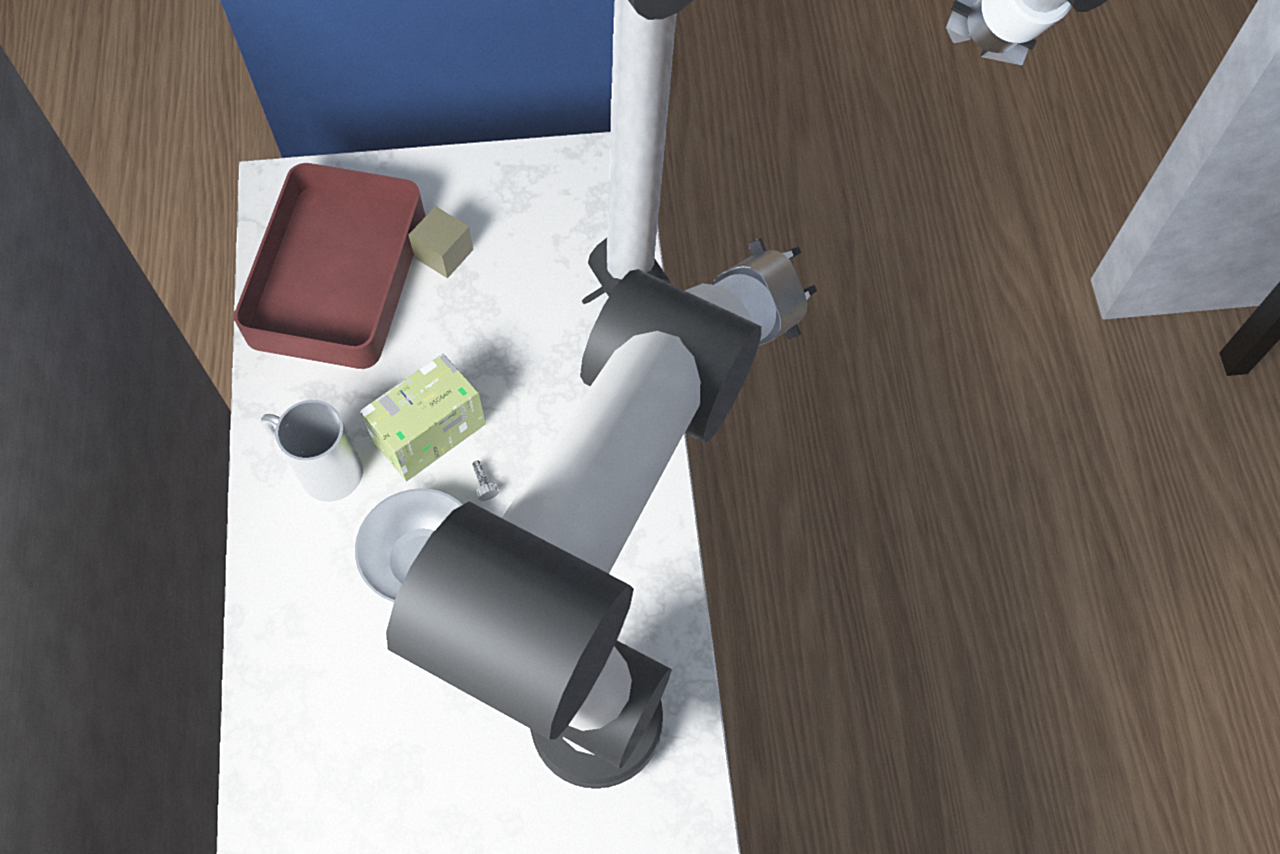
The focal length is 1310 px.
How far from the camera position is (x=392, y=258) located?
1578 mm

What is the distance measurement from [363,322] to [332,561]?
295 mm

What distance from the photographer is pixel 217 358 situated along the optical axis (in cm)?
247.5

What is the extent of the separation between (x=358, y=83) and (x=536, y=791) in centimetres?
103.0

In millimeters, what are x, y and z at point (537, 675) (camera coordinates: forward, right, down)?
(732, -57, 139)

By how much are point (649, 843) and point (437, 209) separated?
759 mm

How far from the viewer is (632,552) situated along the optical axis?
1.423 m

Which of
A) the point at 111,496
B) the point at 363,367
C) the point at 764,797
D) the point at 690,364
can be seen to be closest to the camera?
the point at 690,364

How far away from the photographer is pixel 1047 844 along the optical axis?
6.915ft

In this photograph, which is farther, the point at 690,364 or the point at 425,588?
the point at 690,364

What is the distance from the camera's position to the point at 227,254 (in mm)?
2574

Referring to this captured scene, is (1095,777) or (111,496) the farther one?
(1095,777)

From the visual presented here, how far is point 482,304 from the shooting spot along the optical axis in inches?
61.21

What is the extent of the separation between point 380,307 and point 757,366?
1109mm

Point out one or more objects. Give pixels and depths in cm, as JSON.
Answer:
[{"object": "tray", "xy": [330, 266], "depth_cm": 157.2}, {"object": "bolt", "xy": [485, 487], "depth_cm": 142.9}]

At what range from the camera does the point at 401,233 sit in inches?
62.71

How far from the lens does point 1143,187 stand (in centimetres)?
265.7

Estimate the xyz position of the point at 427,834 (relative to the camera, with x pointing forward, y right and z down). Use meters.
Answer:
(1.295, -0.210, 0.403)
